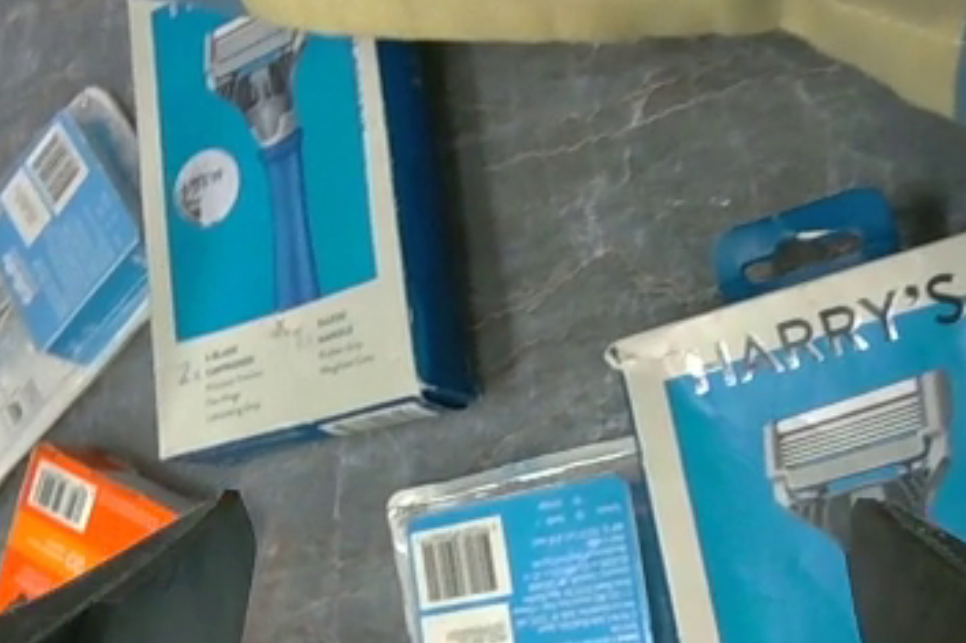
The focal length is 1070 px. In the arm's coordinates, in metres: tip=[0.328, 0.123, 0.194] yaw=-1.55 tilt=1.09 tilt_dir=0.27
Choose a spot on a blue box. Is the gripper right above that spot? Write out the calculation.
Blue box: at (58, 231)
Where the gripper would land: (799, 540)
Gap right in the image ≈ -0.300 m
Gap up in the image ≈ 0.130 m
Image right, in the arm's axes = (cos(yaw), sin(yaw)) = (cos(-1.55), sin(-1.55)) = (0.021, -1.000)
Image up, in the arm's axes = (-sin(yaw), cos(yaw)) = (1.000, 0.021)
Move = gap right × image right + gap up × image up = -0.300 × (0.021, -1.000) + 0.130 × (1.000, 0.021) = (0.124, 0.303) m
Goal = tip + move = (0.328, 0.123) + (0.124, 0.303) = (0.452, 0.426) m
Distance to move = √(0.124² + 0.303²) = 0.327 m
Lined up (within 0.02 m)? 0.327 ≥ 0.02, so no
